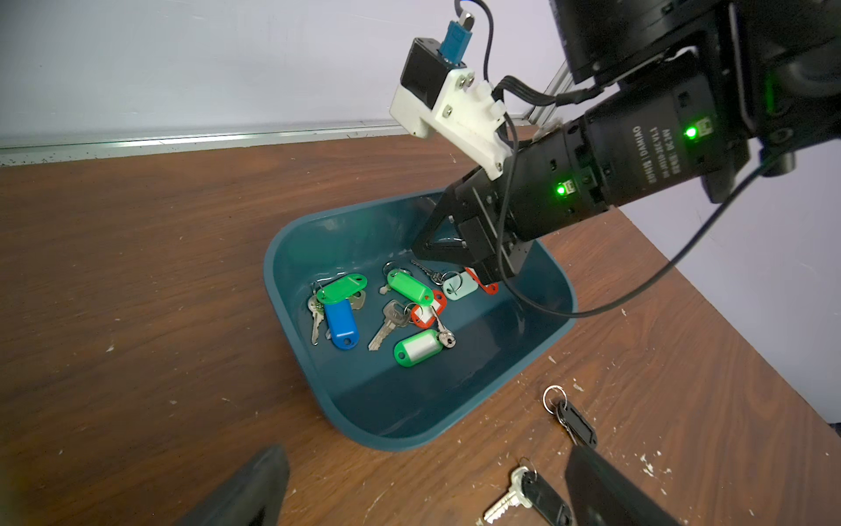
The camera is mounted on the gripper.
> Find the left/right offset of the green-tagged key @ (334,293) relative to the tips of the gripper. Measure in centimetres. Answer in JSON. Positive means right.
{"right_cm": -7.5}
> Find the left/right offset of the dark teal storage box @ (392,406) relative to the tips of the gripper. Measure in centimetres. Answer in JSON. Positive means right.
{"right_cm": -2.3}
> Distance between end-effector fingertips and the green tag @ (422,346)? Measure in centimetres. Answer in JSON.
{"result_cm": 16.7}
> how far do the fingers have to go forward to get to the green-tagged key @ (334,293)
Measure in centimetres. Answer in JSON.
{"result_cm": 16.2}
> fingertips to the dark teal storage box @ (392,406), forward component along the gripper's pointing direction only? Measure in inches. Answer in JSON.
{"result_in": 4.2}
